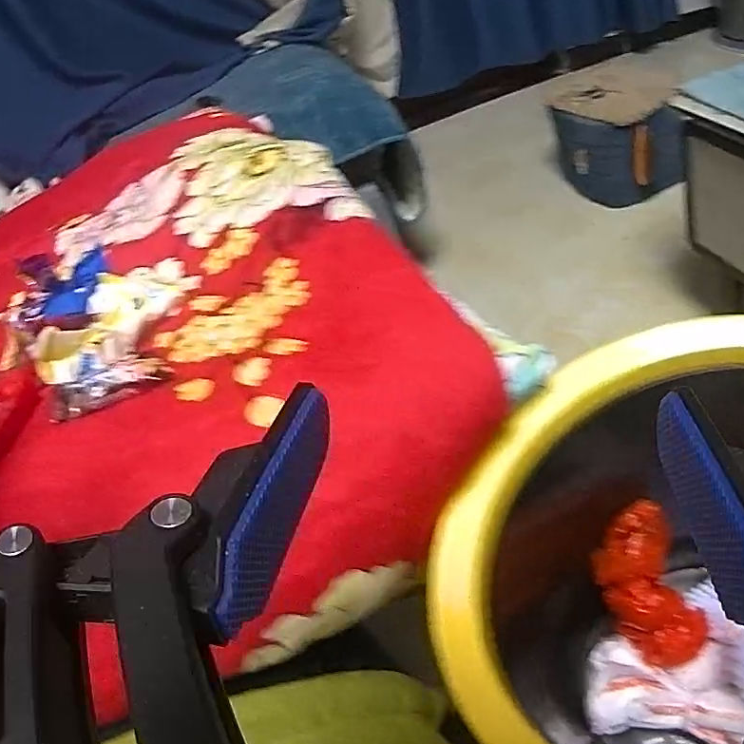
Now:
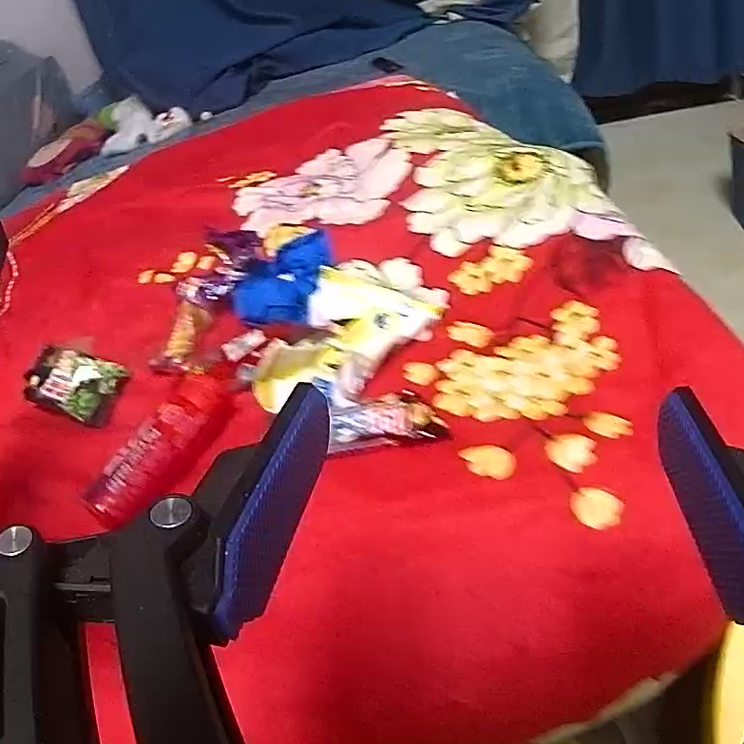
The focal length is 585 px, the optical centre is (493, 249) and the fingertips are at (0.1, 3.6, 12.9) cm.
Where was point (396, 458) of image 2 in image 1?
[135, 402]
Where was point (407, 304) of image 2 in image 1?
[157, 288]
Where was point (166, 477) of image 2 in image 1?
out of view
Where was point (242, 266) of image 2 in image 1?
[45, 286]
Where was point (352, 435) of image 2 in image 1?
[103, 390]
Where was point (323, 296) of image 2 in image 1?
[99, 296]
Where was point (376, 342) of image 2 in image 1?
[131, 320]
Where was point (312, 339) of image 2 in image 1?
[81, 325]
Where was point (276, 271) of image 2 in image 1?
[73, 286]
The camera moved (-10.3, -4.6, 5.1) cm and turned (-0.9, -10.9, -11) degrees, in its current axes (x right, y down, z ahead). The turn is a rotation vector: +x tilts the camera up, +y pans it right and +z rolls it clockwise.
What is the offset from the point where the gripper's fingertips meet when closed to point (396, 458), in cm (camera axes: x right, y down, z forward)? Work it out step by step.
In image 1: (135, 402)
Lens distortion: too large to triangulate
Estimated depth ≈ 23.6 cm
Right of the camera ≈ -4.1 cm
Down from the camera ≈ 8.9 cm
From the fingertips = (right, down, depth) - fingertips = (-4.1, 8.9, 23.6) - (0.1, 3.6, 12.9) = (-4.2, 5.3, 10.7) cm
Between the fingers? no
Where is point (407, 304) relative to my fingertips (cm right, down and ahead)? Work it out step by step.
In image 1: (157, 288)
Lens distortion: too large to triangulate
Estimated depth ≈ 31.6 cm
Right of the camera = (x - centre x) * depth / focal length = (407 - 493) * 31.6 / 585 = -4.6 cm
Down from the camera = (y - centre y) * depth / focal length = (304 - 249) * 31.6 / 585 = 3.0 cm
From the fingertips = (right, down, depth) - fingertips = (-4.6, 3.0, 31.6) - (0.1, 3.6, 12.9) = (-4.7, -0.6, 18.7) cm
Between the fingers? no
